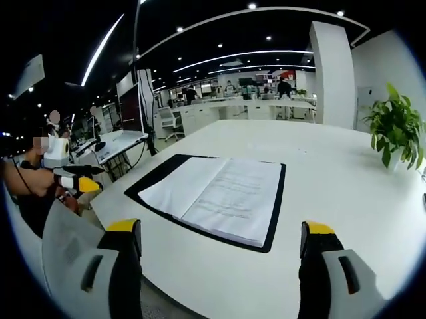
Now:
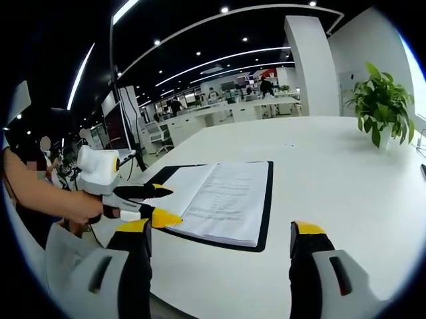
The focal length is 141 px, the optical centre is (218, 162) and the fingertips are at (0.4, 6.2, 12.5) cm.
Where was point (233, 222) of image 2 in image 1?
[242, 220]
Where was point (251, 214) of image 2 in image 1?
[260, 214]
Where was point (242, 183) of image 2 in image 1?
[254, 182]
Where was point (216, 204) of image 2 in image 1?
[227, 199]
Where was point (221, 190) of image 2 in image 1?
[232, 186]
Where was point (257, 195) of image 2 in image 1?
[268, 196]
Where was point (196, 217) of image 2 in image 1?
[205, 210]
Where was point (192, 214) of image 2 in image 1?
[201, 207]
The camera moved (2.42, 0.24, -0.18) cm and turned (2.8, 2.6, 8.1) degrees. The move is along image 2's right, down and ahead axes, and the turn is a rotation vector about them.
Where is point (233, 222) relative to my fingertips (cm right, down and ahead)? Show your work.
Same point in image 1: (242, 220)
Lens distortion: too large to triangulate
Depth by eye ~ 26.0 cm
Right of the camera ~ 3.1 cm
Down from the camera ~ 11.8 cm
Offset = (right, down, depth) - fingertips = (3.1, 11.8, 26.0) - (0.4, 6.2, 12.5) = (2.7, 5.6, 13.5) cm
Would closing now pinch that exact spot? no
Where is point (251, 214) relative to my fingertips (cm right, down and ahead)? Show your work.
Same point in image 1: (260, 214)
Lens distortion: too large to triangulate
Depth by eye ~ 26.8 cm
Right of the camera ~ 6.7 cm
Down from the camera ~ 10.6 cm
Offset = (right, down, depth) - fingertips = (6.7, 10.6, 26.8) - (0.4, 6.2, 12.5) = (6.3, 4.4, 14.3) cm
Would closing now pinch that exact spot? no
